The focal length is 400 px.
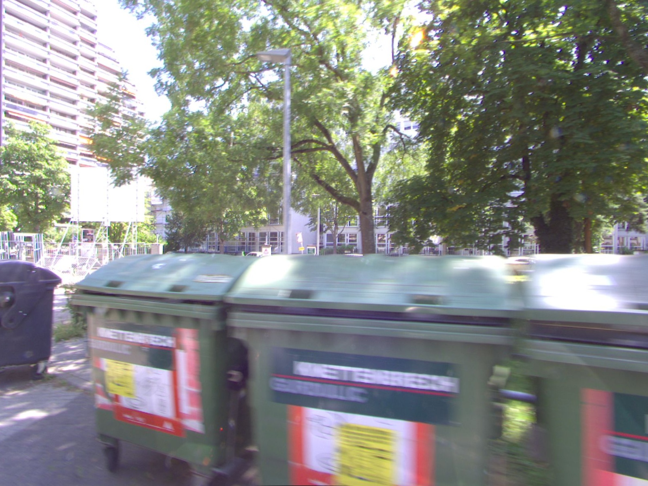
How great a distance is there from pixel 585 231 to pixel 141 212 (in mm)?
26317

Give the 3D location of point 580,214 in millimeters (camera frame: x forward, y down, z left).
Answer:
(12434, -835, -7686)

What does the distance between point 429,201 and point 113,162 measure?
1142 centimetres

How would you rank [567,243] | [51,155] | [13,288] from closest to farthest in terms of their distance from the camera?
[13,288], [567,243], [51,155]

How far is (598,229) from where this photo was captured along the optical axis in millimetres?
18233

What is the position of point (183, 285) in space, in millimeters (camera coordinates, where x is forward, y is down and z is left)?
(2322, 243, 837)

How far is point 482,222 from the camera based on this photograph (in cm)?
1469

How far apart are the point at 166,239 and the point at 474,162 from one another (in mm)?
43910

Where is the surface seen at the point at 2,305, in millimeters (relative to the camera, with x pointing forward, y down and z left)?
(4325, 692, 3671)

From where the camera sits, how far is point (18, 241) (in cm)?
2468

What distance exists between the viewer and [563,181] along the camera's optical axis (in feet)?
50.0

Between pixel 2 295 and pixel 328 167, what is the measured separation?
11.9 metres

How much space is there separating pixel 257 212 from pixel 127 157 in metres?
10.5

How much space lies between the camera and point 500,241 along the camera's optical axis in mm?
14438

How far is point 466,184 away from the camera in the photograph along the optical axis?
19482 millimetres

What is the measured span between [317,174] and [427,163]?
210 inches

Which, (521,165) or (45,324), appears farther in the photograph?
(521,165)

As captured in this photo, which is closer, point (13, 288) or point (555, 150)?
point (13, 288)

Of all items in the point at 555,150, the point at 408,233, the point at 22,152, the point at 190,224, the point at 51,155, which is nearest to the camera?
the point at 555,150

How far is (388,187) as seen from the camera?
21014 mm

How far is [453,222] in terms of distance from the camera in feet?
50.6

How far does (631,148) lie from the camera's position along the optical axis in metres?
11.6

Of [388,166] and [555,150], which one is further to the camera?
[388,166]
